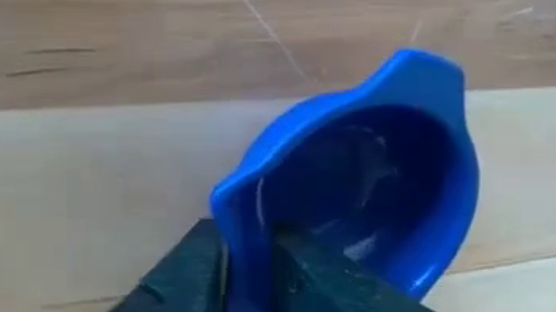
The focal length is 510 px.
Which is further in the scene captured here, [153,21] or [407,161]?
[407,161]

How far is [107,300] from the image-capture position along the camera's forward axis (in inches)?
4.49

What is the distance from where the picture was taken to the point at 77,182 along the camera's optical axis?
4.00 inches

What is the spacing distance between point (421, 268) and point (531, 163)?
0.176ft

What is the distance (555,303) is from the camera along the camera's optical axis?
7.20 inches

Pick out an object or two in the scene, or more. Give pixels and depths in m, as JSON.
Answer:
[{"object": "separate blue measuring cup", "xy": [366, 182], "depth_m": 0.123}]

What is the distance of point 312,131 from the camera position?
4.03 inches

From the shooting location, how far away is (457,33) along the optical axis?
0.129 m

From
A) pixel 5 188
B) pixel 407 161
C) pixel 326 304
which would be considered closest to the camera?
pixel 326 304

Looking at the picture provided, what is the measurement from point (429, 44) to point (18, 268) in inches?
4.19

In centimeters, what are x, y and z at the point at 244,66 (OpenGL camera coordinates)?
(-0.7, 1.9, -10.9)

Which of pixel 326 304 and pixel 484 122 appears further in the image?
pixel 484 122

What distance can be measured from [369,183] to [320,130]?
20 millimetres

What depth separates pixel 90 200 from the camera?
0.104m

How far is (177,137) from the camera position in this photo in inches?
4.24

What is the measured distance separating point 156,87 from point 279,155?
0.029m

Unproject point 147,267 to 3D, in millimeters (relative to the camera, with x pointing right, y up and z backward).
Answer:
(-30, -26, -115)

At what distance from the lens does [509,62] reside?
0.454 ft
